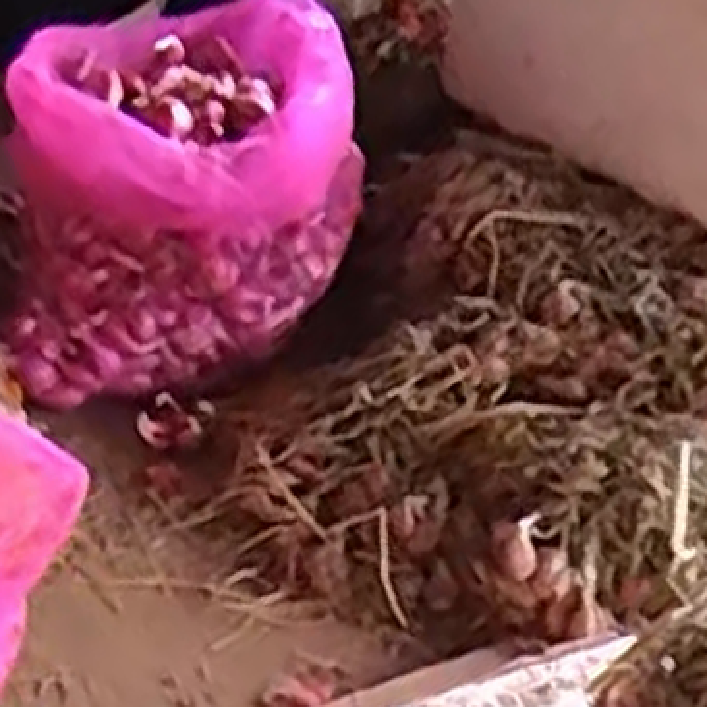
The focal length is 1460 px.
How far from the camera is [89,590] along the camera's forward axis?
3.851ft

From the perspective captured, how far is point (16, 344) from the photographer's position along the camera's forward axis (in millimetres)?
1334

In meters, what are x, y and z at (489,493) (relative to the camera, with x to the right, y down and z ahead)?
(0.109, 0.113, 1.190)

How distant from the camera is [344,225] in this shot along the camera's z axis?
1368 millimetres

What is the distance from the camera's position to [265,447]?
1.268 metres

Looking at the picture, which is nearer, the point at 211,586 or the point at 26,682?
the point at 26,682

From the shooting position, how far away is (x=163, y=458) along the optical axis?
130.8 centimetres

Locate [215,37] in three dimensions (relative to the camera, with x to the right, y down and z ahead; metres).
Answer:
(-0.138, -0.314, 1.453)

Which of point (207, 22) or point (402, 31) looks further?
point (402, 31)

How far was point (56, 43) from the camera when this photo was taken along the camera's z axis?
1.305m

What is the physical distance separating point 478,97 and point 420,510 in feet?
2.167

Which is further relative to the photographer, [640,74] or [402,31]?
[402,31]

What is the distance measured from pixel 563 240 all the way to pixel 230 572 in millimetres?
440

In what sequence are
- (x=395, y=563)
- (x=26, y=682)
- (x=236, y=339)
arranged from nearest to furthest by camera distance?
1. (x=26, y=682)
2. (x=395, y=563)
3. (x=236, y=339)

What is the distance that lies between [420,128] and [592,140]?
0.305 m

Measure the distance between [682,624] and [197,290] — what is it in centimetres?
91.2

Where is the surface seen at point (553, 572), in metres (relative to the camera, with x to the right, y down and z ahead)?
(0.155, 0.171, 1.155)

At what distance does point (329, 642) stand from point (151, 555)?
0.541 feet

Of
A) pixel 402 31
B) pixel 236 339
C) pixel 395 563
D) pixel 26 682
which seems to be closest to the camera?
pixel 26 682

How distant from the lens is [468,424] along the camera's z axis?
1263 mm

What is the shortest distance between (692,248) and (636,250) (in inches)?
1.98

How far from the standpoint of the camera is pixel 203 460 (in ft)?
4.301

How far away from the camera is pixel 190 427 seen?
1.296m
